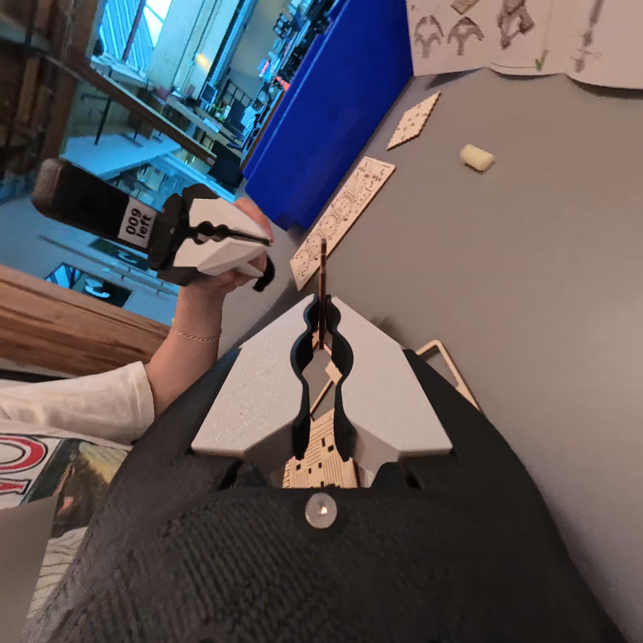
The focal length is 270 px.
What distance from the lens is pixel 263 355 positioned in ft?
0.300

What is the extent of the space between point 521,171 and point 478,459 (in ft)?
0.556

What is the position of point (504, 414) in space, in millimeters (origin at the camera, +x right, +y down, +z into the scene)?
(76, 38, 113)

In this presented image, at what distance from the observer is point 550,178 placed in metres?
0.140

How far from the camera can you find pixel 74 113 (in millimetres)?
4123

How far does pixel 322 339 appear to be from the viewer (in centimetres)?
15.4

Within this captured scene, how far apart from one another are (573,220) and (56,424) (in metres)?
0.549

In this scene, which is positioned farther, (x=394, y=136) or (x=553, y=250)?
(x=394, y=136)

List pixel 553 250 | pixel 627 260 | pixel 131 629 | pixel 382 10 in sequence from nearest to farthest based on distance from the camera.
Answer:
1. pixel 131 629
2. pixel 627 260
3. pixel 553 250
4. pixel 382 10

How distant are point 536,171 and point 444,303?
0.084 meters

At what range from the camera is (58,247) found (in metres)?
3.493

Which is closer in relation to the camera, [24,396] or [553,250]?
[553,250]

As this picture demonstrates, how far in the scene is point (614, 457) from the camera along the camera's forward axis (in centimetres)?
8.5

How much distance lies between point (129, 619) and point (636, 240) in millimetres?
176

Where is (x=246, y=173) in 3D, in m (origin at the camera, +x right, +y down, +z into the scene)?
(-0.140, -0.276, 0.506)

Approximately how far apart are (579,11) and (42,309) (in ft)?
3.513

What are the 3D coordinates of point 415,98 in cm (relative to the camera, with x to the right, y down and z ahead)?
(10.4, -24.7, 30.1)

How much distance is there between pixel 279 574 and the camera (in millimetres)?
42

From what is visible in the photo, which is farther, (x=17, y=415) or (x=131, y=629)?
(x=17, y=415)

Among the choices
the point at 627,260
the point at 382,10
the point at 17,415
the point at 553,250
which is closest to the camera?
the point at 627,260

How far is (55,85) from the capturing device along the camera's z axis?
364.4 centimetres

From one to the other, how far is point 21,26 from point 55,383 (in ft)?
16.593

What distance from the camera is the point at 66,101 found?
3.748 meters
